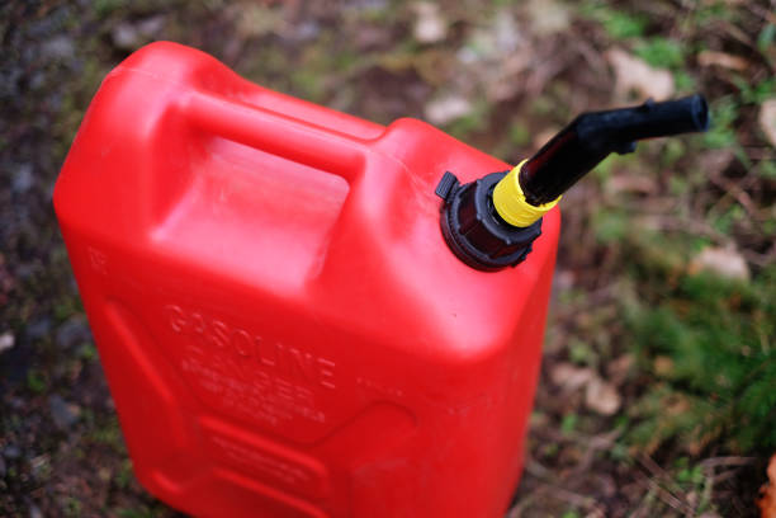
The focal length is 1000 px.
### Which of these two is further from the camera: the spot at pixel (138,371), the gas can handle? Tell me briefly.
It would be the spot at pixel (138,371).

### How far is the gas can handle @ (277,133) located from the black screw cap @ (481,225), in centimetres? Tell me briefly.
Estimated: 14.9 cm.

### What distance separates the spot at pixel (138,371) from the black flexible spout @ (605,142), in centimetres? Tell me briefly.
Around 39.9 cm.

### What depth does the camera see the black screw cap at, in centimetres? Tell me briefly.
Somewhere near 64.4 cm.

### What distance is the black flexible spout from the camera at, in centimetres? Tell me briefly.
Around 58.9 cm.

### Looking at this photo, what's the depth of the spot at pixel (515,219), in centimetres? Tell me briefly.
It's roughly 64.5 cm from the lens.

### farther from camera: the spot at pixel (71,185) or the spot at pixel (569,436)? Tell me briefly.
The spot at pixel (569,436) is the more distant one.

